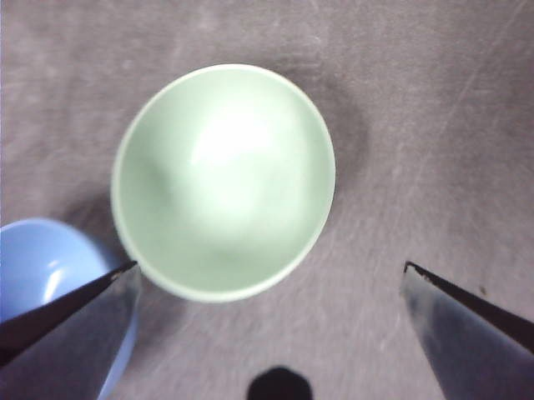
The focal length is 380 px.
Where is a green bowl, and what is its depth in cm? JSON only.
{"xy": [223, 181], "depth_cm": 27.1}
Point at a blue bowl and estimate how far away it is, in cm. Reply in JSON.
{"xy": [47, 254], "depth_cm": 28.2}
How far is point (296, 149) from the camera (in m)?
0.239
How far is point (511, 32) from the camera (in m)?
0.240
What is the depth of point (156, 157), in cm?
23.9
